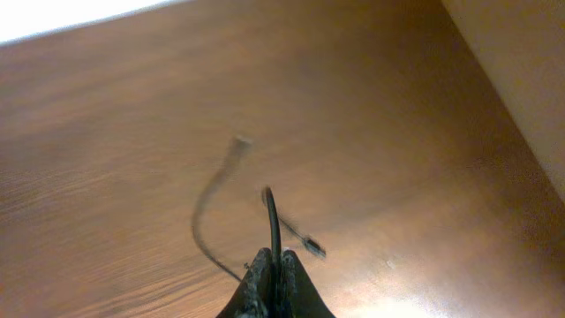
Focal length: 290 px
From where this photo was taken, how far away is the spot at pixel column 504, row 287?
38.4 centimetres.
The spot at pixel column 197, row 13 or the spot at pixel column 17, row 269, which one's closer?
The spot at pixel column 17, row 269.
Checking: how far is the spot at pixel column 197, row 164 from my camera right now?
39.9 centimetres.
